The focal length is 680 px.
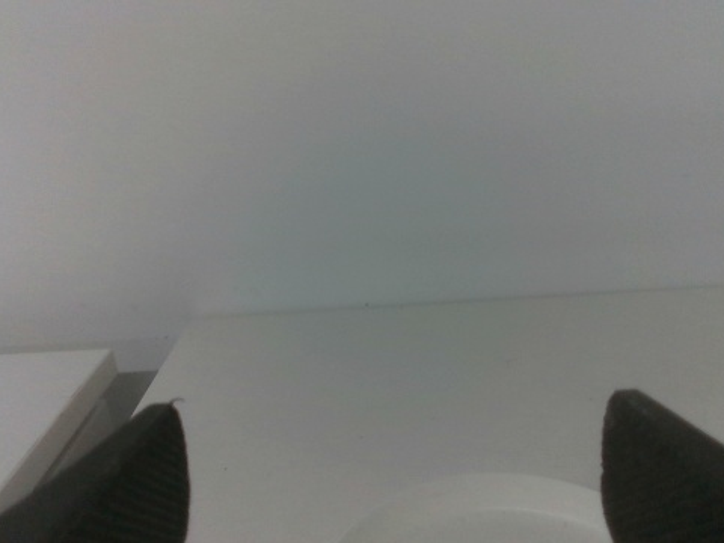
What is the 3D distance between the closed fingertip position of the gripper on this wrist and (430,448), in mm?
345

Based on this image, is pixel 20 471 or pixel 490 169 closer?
pixel 20 471

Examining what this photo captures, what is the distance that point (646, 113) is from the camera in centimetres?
59.2

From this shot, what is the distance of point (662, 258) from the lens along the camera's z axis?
64.2 centimetres

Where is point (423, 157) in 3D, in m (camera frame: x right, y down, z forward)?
(0.055, -0.102, 0.613)

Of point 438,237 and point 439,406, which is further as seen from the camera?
point 438,237

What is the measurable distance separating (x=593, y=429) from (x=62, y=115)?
50.7cm

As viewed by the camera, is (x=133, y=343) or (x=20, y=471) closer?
(x=20, y=471)

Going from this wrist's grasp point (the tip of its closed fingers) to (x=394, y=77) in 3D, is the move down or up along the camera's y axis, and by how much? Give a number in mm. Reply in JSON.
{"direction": "up", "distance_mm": 198}

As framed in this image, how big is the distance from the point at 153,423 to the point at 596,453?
38.0cm

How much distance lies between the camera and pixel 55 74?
59.5cm

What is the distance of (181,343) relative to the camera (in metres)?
0.636

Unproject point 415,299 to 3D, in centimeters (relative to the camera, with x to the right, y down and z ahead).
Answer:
(5.2, 2.7, 66.7)

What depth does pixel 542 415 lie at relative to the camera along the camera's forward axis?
474 millimetres

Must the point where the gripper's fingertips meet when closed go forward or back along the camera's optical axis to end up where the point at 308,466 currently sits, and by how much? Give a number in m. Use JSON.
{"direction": "forward", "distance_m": 0.324}

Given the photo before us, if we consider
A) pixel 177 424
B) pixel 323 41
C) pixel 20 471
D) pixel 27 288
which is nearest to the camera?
pixel 177 424

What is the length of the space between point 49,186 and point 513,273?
440mm

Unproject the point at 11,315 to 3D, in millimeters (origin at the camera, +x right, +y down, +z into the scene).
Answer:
(-348, 44, 687)

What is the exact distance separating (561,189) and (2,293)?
1.789ft

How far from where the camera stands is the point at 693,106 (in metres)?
0.588

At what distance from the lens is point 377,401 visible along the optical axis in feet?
1.674

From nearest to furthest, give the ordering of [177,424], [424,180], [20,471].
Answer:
1. [177,424]
2. [20,471]
3. [424,180]

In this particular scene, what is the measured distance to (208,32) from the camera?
57.9 cm

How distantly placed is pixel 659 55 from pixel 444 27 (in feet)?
0.600

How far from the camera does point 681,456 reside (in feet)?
0.301

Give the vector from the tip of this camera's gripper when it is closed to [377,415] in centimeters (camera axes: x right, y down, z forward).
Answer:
(0.6, 7.3, 37.4)

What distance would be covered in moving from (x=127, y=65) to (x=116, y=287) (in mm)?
212
